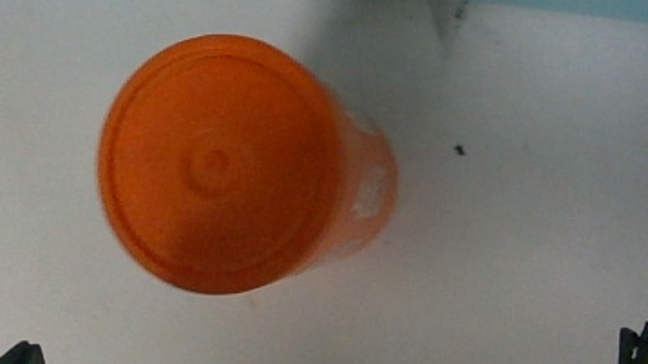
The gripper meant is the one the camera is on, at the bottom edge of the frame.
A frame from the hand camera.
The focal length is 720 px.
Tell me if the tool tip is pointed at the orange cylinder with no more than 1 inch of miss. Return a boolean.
true

